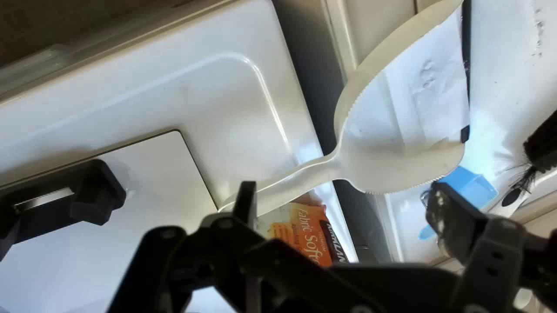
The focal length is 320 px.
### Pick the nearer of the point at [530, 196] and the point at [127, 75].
The point at [127, 75]

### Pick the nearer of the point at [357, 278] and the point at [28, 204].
The point at [357, 278]

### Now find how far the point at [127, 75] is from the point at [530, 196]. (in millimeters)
About 652 millimeters

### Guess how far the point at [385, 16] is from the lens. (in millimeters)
About 340 millimeters

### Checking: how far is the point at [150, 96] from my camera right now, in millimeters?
About 330 millimeters

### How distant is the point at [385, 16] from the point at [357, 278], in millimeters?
About 323 millimeters

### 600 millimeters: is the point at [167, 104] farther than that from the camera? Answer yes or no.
No

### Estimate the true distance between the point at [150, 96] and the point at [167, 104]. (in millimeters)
About 18 millimeters

